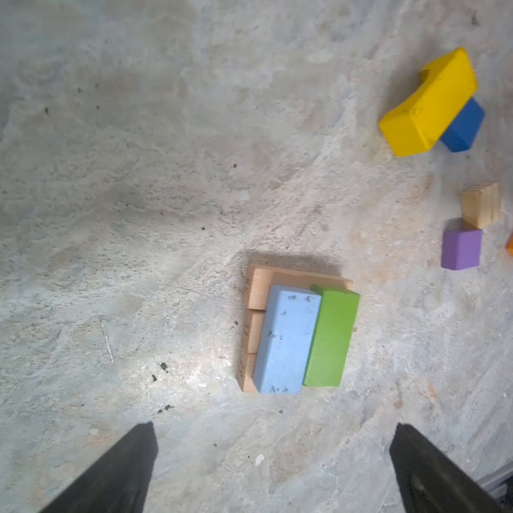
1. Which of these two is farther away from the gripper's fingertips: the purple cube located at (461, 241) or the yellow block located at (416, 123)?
the purple cube
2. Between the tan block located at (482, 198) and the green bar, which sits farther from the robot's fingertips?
the tan block
